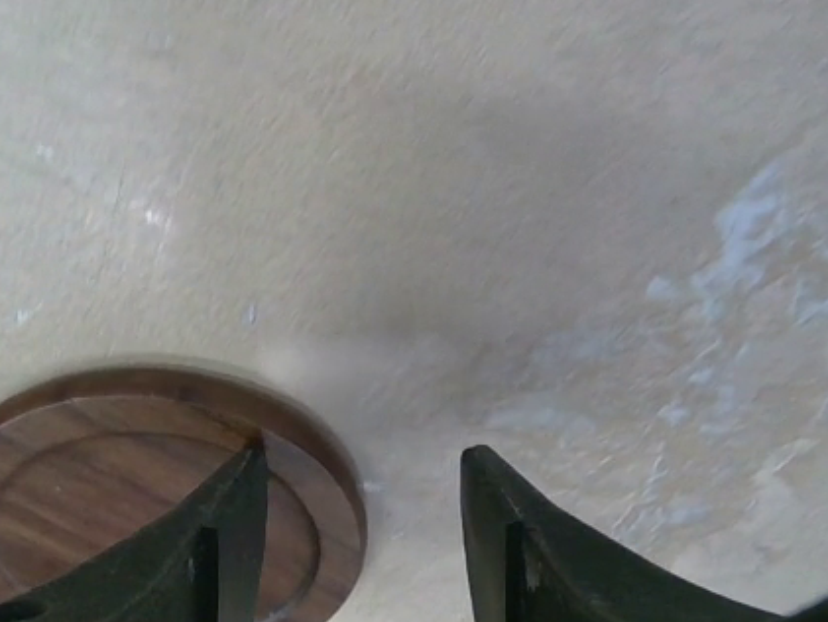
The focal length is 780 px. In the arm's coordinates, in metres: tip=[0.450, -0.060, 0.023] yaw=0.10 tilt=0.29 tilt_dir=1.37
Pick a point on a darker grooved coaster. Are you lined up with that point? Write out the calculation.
Darker grooved coaster: pixel (87, 455)
Going straight down, the gripper lands at: (359, 429)
Gap right in the image ≈ -0.053 m
Gap up in the image ≈ 0.000 m
Image right, in the arm's axes = (cos(yaw), sin(yaw)) = (cos(0.10), sin(0.10)) = (0.995, 0.100)
Image up, in the arm's axes = (-sin(yaw), cos(yaw)) = (-0.100, 0.995)
Move = gap right × image right + gap up × image up = -0.053 × (0.995, 0.100) + 0.000 × (-0.100, 0.995) = (-0.053, -0.005) m
Target = tip + move = (0.450, -0.060) + (-0.053, -0.005) = (0.397, -0.065) m
Length of the move = √((-0.053)² + (-0.005)²) = 0.053 m
Lined up (within 0.02 m)? 0.053 ≥ 0.02, so no
